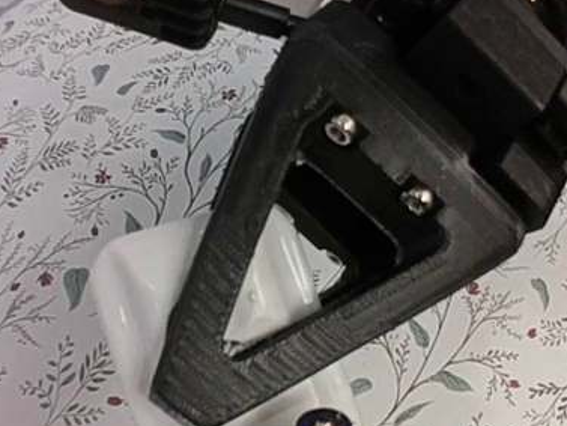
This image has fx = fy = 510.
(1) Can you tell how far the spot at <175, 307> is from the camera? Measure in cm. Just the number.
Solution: 10.0
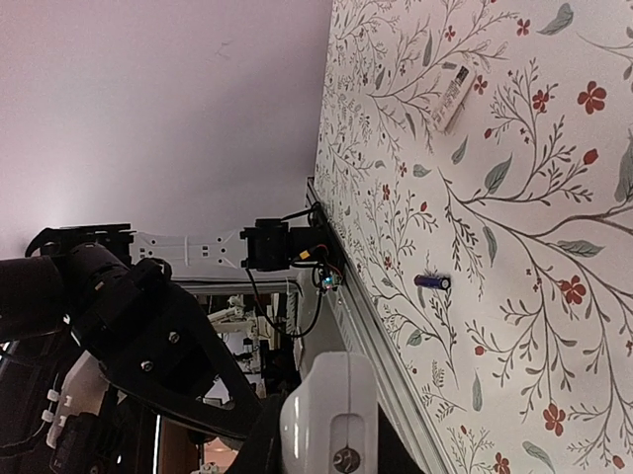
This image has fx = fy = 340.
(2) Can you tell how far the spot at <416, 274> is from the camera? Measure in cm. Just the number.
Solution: 30.1
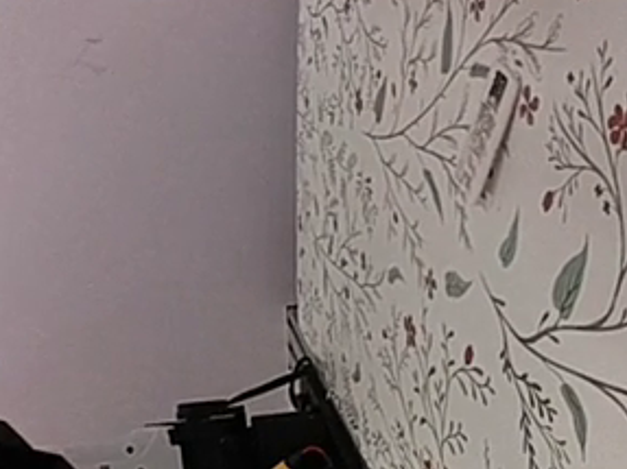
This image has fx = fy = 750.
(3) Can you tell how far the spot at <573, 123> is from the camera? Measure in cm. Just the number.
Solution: 22.4
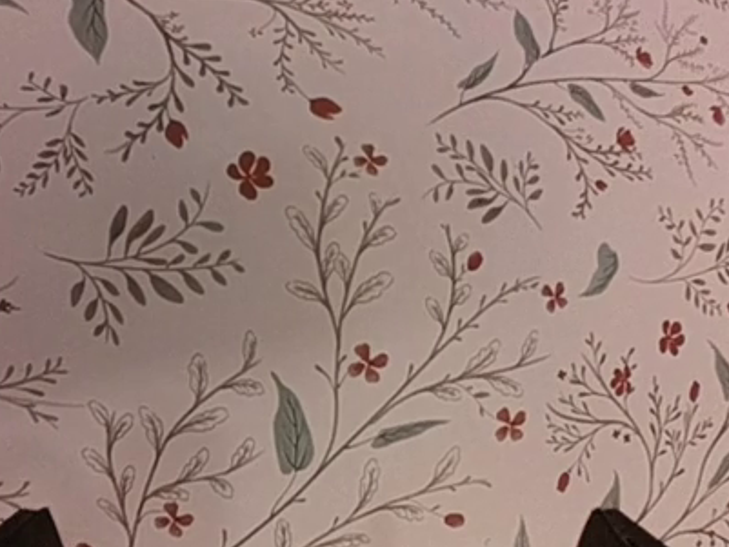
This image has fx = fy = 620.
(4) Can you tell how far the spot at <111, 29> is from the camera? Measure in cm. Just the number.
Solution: 21.1
